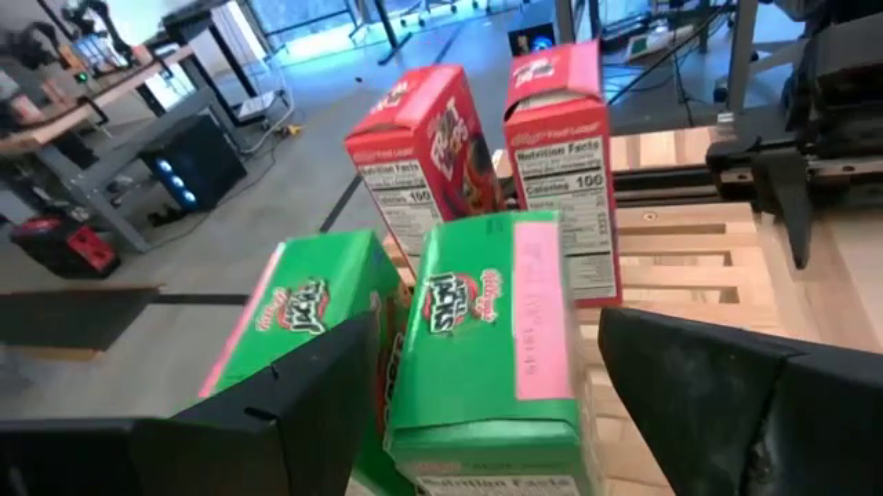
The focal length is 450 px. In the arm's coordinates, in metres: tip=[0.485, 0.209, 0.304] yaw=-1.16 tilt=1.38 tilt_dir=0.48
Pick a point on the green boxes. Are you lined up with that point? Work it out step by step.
Green boxes: pixel (483, 346)
Spot straight below the gripper: (487, 330)
Gap right in the picture ≈ 0.000 m
Gap up in the picture ≈ -0.011 m
Picture right, in the arm's axes = (cos(yaw), sin(yaw)) = (cos(-1.16), sin(-1.16)) = (0.399, -0.917)
Picture up, in the arm's axes = (-sin(yaw), cos(yaw)) = (0.917, 0.399)
Move = gap right × picture right + gap up × picture up = 0.000 × (0.399, -0.917) + (-0.011) × (0.917, 0.399) = (-0.010, -0.004) m
New position = tip + move = (0.485, 0.209) + (-0.010, -0.004) = (0.475, 0.205) m
Distance to move = √((-0.010)² + (-0.004)²) = 0.011 m
Lined up (within 0.02 m)? 0.011 < 0.02, so yes
